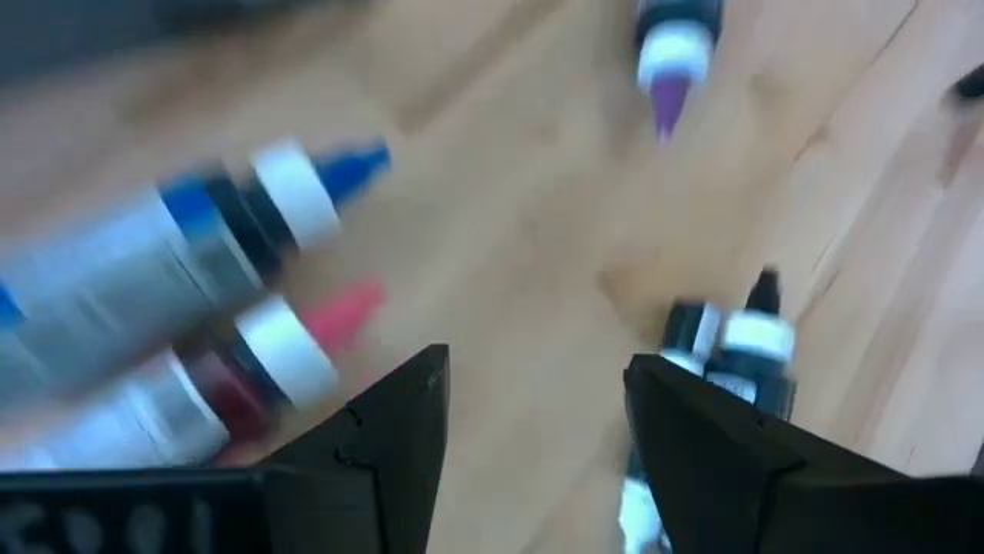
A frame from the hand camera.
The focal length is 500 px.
Find the gripper-frame vertical offset from the pointing axis to the red-labelled bottle near <203, 400>. Answer in cm.
Answer: 1.3 centimetres down
Gripper needs to go left or right to reach the red-labelled bottle near <203, 400>?
Answer: Left
Tell me how far into the scene the red-labelled bottle near <203, 400> sits, measured from the camera. Answer in cm.
Answer: Around 12.0 centimetres
